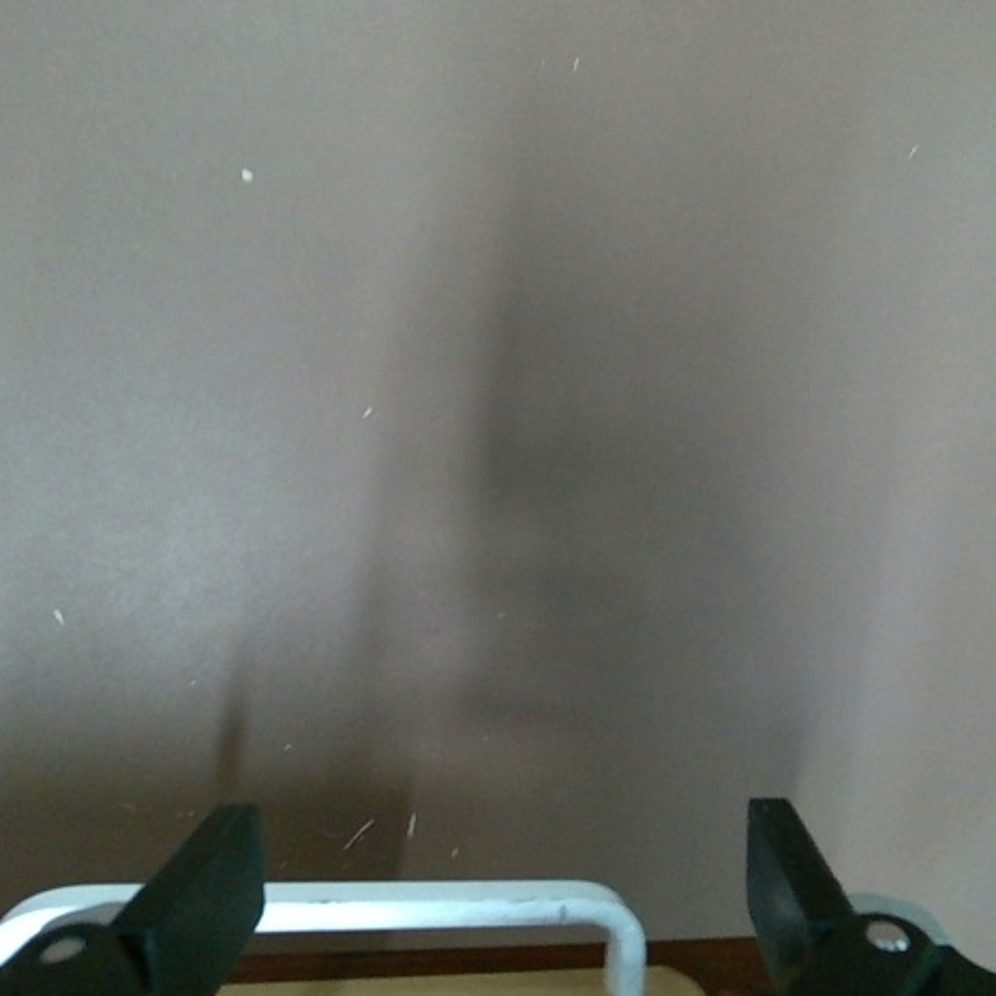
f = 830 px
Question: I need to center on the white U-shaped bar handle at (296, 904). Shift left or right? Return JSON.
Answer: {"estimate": "left"}

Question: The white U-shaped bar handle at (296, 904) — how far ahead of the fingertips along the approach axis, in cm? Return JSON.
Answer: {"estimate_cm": 9.1}

